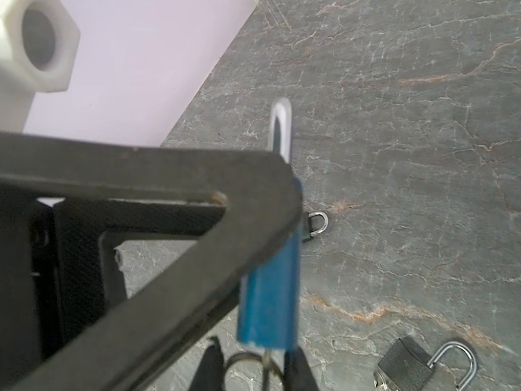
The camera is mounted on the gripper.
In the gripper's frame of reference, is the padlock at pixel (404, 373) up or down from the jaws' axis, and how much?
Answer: 0.171 metres down
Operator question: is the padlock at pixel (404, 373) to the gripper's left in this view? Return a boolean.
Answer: False
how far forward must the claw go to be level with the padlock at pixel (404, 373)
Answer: 0.113 metres
